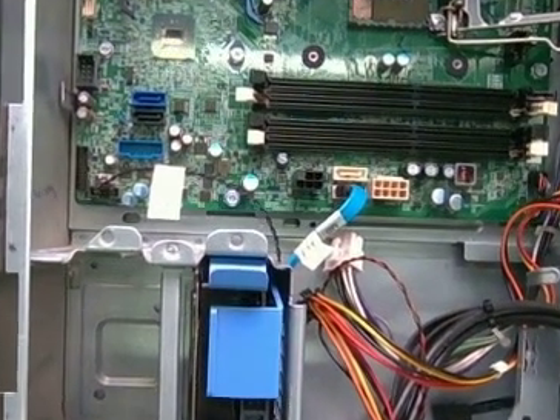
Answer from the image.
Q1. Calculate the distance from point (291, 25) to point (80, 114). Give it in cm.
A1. Close to 11.6 centimeters.

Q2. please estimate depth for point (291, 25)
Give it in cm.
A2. It's 32.0 centimeters away.

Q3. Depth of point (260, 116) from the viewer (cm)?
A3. Estimated at 30.1 centimeters.

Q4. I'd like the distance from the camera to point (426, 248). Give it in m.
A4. Around 0.334 meters.

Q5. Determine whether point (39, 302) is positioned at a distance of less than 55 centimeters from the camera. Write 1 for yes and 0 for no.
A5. 1

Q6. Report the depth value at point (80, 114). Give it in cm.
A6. About 29.4 centimeters from the camera.

